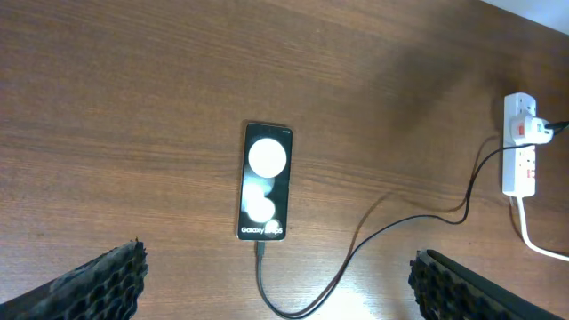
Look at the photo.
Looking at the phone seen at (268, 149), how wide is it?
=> Approx. 69 millimeters
